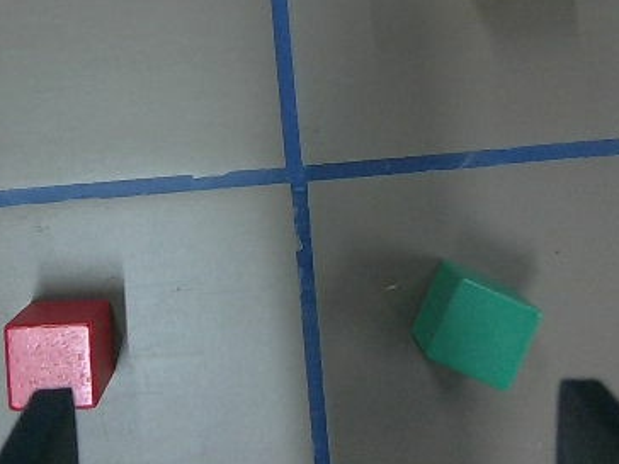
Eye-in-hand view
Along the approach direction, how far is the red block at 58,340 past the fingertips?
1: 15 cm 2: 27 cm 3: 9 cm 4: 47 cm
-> 2
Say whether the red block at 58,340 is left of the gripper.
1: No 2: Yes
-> 2
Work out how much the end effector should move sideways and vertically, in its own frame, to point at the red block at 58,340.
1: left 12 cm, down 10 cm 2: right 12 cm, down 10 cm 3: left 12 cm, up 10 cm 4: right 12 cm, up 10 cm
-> 1
